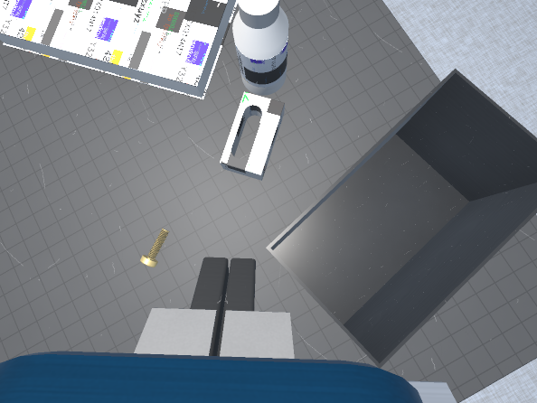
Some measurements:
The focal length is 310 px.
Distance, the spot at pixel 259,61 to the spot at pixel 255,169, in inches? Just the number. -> 3
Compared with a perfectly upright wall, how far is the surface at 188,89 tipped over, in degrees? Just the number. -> 1
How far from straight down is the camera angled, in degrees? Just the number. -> 10
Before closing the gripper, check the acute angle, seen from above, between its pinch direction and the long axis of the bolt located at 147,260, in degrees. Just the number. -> 65
